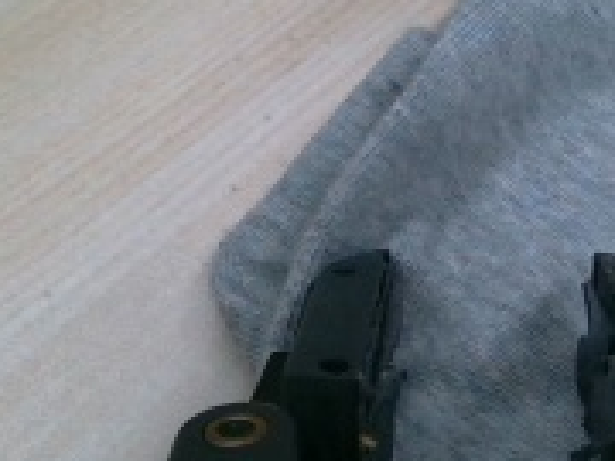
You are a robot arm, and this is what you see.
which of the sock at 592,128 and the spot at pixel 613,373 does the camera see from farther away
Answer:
The sock at 592,128.
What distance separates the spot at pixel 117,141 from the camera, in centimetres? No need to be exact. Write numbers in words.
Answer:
Fourteen centimetres.
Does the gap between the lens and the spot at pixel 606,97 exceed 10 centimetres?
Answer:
Yes.
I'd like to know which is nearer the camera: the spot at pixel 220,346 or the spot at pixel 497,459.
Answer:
The spot at pixel 497,459.
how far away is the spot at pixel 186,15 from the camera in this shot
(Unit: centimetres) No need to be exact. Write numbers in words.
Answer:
Fifteen centimetres.
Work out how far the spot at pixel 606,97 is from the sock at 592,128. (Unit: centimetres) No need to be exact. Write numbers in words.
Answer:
One centimetre.
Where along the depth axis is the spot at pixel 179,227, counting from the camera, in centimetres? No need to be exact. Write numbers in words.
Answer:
Thirteen centimetres.
